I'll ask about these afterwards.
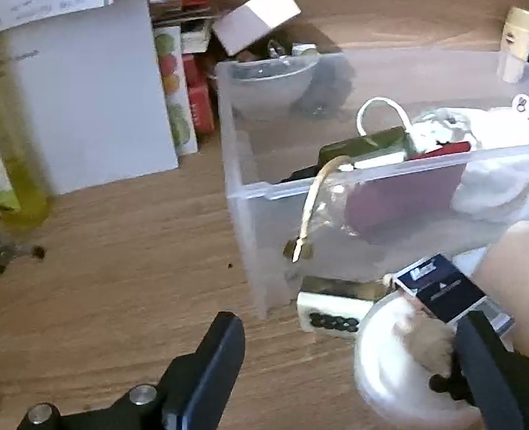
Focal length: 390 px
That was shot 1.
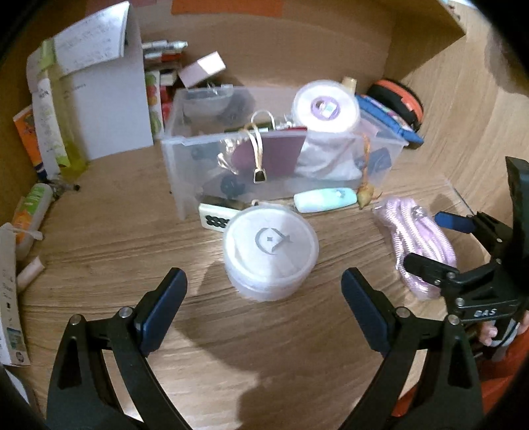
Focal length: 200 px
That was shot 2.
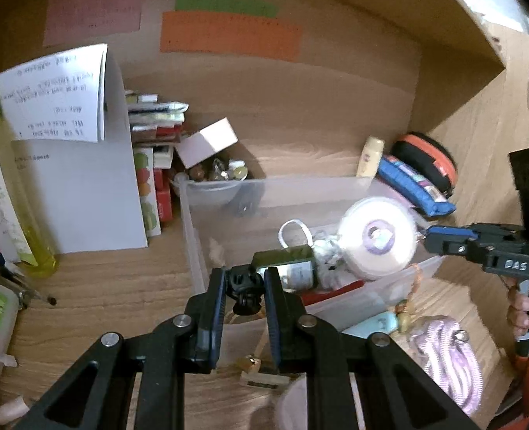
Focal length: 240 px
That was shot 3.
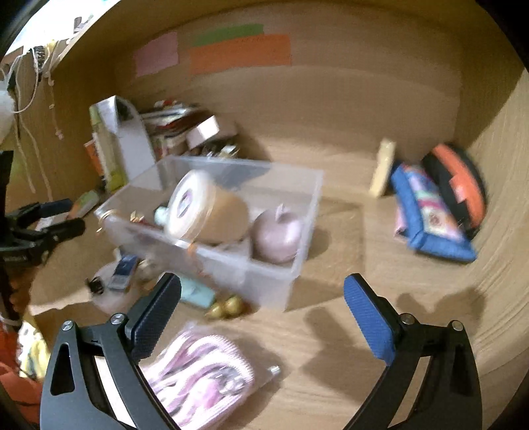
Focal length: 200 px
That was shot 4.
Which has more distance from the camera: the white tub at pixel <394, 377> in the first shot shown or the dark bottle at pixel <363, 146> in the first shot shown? the dark bottle
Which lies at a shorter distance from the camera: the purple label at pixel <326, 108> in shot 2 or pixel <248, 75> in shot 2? the purple label at pixel <326, 108> in shot 2
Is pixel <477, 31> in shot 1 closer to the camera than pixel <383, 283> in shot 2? no
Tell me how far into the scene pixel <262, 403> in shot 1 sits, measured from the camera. 15.4 centimetres
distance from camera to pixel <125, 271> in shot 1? 22.6 centimetres
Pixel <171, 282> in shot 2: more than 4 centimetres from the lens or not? yes
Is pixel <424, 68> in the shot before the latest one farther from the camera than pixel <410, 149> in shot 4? yes
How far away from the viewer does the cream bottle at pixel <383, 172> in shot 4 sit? 28.5 centimetres
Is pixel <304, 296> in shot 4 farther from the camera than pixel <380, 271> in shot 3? yes
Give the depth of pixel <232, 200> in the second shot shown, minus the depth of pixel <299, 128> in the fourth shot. -18.0 centimetres
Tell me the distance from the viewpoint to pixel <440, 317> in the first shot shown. 13.2 centimetres
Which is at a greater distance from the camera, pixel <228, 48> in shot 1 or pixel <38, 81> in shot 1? pixel <228, 48> in shot 1
